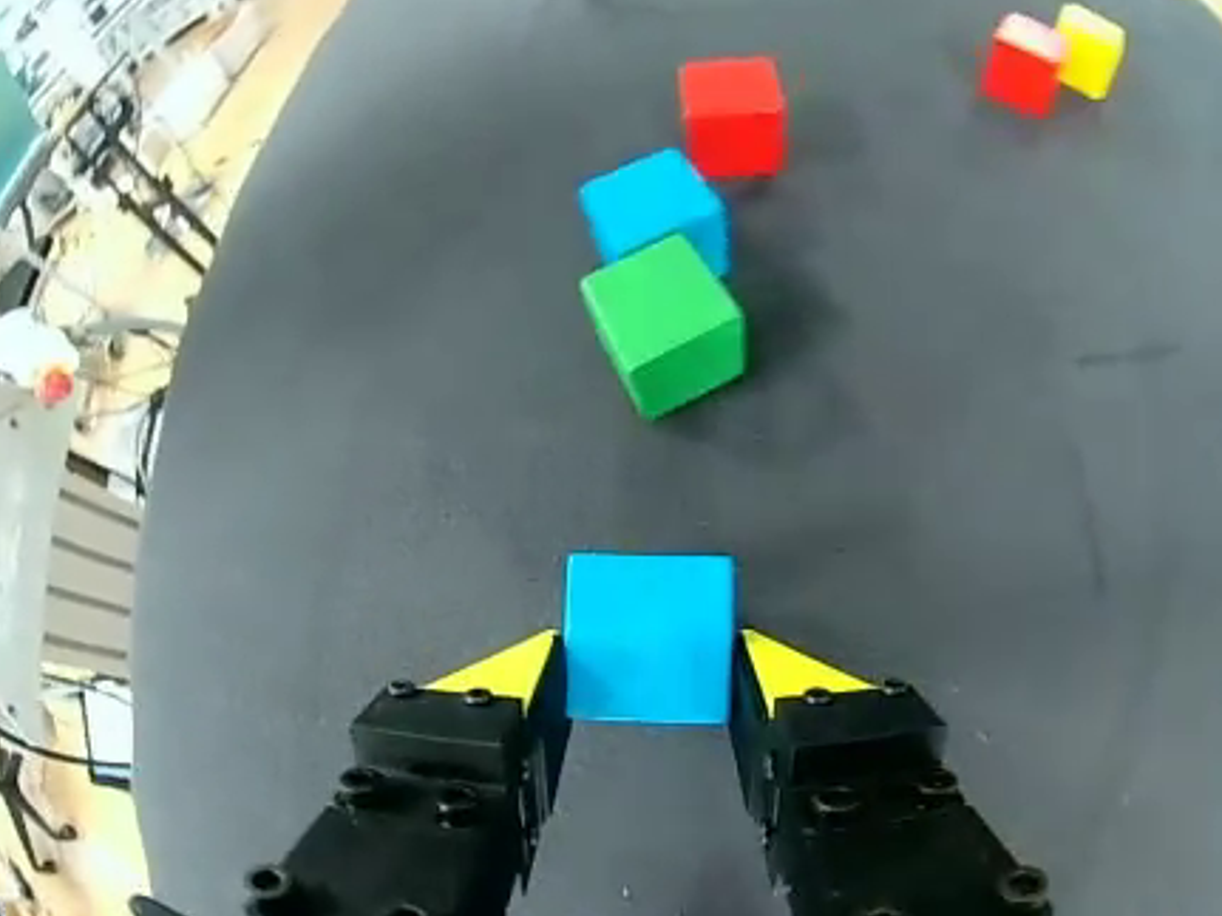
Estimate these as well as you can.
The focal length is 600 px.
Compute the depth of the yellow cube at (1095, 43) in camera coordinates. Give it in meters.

0.171m

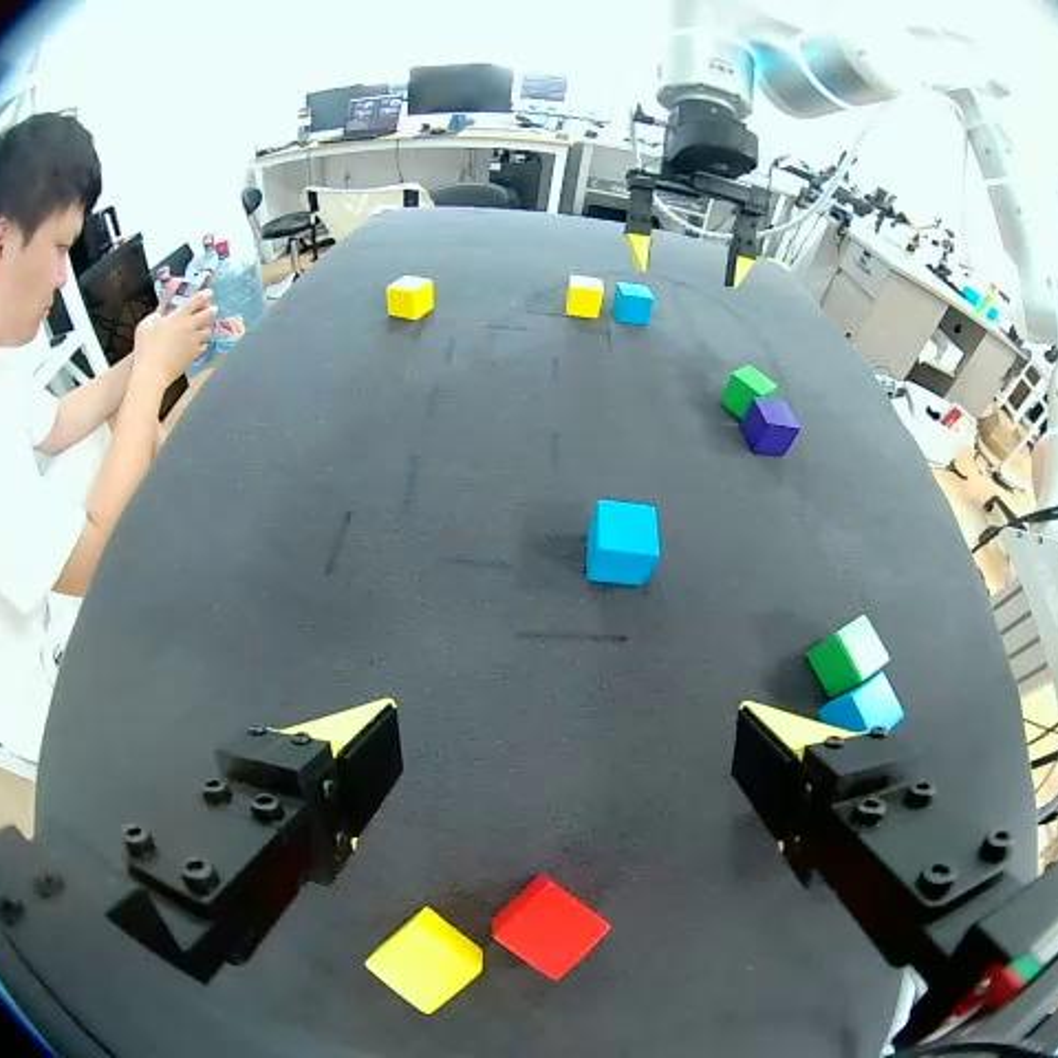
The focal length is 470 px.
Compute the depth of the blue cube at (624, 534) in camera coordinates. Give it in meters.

0.222m

